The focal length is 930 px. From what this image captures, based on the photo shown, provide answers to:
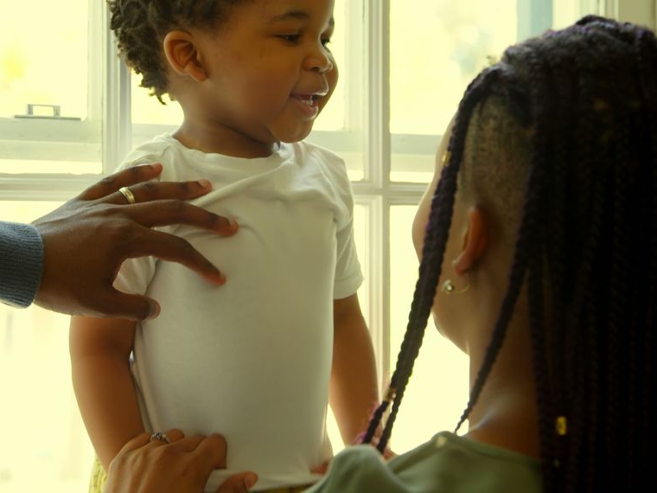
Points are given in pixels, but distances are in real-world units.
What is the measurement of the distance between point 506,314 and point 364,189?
2.26ft

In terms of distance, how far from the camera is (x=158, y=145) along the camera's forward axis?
1179 millimetres

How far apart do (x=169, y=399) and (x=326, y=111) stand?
58 centimetres

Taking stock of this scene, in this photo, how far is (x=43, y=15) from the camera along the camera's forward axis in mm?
1313

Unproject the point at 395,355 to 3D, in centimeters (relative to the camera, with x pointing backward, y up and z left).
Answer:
(-152, -18, -11)

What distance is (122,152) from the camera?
4.27 feet

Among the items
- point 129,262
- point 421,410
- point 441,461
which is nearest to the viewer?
point 441,461

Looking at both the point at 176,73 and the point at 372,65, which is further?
the point at 372,65

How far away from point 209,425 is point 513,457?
47 centimetres

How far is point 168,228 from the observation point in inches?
44.4

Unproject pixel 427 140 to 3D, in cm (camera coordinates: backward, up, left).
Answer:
(-156, 18, -17)

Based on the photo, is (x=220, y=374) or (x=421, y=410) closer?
(x=220, y=374)

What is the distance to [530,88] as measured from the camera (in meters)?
0.79

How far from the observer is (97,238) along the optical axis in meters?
0.97

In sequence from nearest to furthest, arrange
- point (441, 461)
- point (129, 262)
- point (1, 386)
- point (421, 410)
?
point (441, 461)
point (129, 262)
point (1, 386)
point (421, 410)

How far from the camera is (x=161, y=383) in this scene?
45.0 inches

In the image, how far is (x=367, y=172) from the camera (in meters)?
1.46

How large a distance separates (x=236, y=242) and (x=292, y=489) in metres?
0.31

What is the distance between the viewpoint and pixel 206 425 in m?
1.13

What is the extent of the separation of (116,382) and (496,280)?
0.51 m

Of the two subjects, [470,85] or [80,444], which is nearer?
[470,85]

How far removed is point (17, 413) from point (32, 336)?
0.11 metres

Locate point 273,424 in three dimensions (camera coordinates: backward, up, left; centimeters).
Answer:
(-114, -22, 7)
